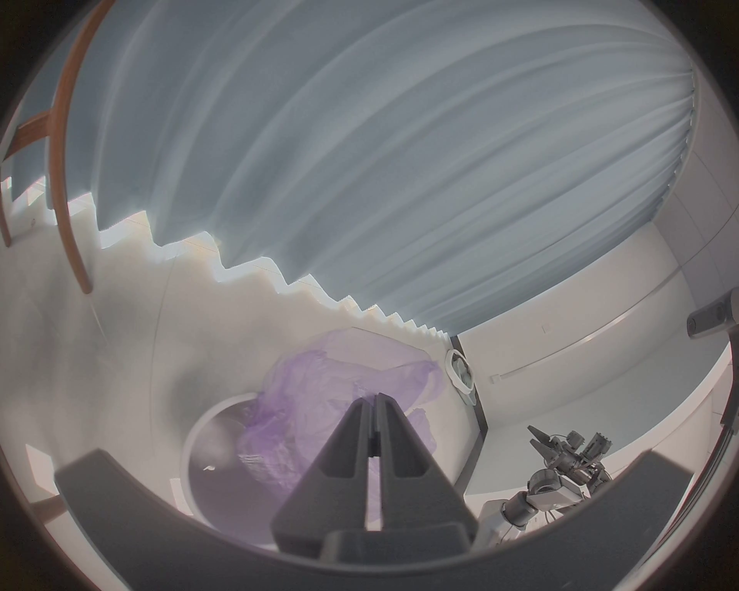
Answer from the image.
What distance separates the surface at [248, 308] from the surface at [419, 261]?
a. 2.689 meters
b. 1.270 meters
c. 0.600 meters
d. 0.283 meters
c
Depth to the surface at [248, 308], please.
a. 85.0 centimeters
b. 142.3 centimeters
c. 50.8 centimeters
c
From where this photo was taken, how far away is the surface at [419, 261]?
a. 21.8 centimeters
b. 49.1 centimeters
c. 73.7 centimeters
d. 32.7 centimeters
c
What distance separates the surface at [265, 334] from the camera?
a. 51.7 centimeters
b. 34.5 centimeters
a
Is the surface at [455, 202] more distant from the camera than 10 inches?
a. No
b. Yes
b
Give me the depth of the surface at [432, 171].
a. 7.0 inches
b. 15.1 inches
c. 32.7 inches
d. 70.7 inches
b
